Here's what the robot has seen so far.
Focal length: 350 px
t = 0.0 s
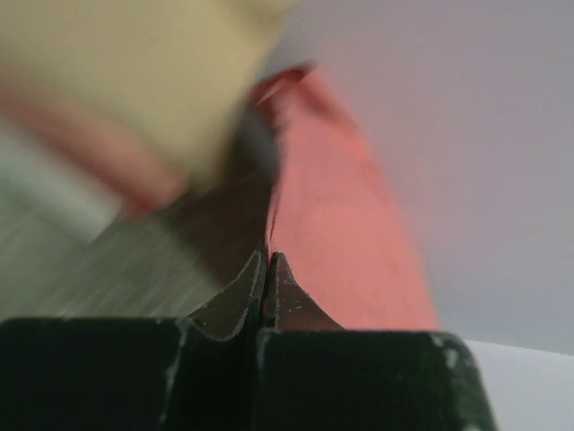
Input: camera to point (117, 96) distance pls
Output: Around 27.9 centimetres.
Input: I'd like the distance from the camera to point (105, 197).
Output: Around 31.1 centimetres.
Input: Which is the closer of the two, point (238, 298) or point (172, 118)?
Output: Point (238, 298).
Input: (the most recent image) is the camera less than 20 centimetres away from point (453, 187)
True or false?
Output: False.
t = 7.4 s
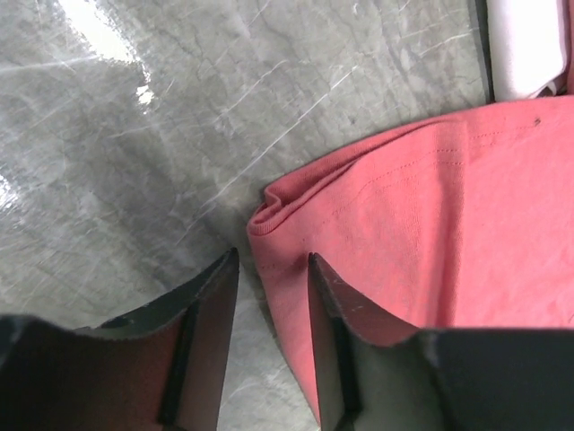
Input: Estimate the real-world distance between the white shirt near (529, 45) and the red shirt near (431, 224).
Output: Around 9.8 centimetres.
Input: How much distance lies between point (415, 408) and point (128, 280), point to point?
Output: Around 12.4 centimetres.
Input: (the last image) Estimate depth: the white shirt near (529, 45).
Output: Around 16.9 centimetres.
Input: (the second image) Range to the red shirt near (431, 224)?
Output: Around 18.9 centimetres.
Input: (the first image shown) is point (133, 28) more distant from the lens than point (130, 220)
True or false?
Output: False.
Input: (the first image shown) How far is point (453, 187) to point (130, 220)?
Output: Around 41.3 centimetres.
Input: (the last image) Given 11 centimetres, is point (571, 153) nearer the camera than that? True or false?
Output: False.
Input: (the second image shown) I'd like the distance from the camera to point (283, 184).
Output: Around 14.9 centimetres.
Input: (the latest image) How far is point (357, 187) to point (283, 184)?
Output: Around 3.5 centimetres.
